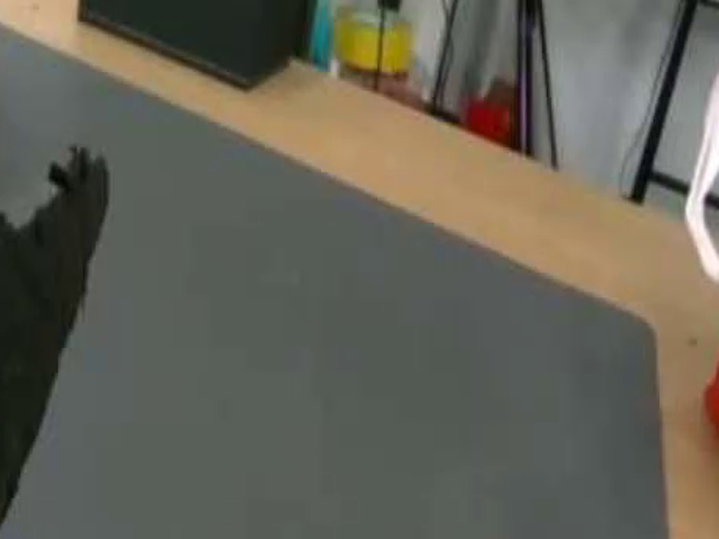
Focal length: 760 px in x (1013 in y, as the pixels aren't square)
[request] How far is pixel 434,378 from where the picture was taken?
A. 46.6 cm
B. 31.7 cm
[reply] A.
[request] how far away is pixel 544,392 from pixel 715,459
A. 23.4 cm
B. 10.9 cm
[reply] B.
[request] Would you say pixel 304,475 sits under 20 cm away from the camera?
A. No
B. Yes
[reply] A.
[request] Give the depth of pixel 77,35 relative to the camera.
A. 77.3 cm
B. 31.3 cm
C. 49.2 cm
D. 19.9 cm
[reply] A.
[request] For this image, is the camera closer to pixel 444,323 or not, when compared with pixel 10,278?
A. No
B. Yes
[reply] A.
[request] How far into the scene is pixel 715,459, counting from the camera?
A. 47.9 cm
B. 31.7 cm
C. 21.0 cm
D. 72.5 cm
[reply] A.
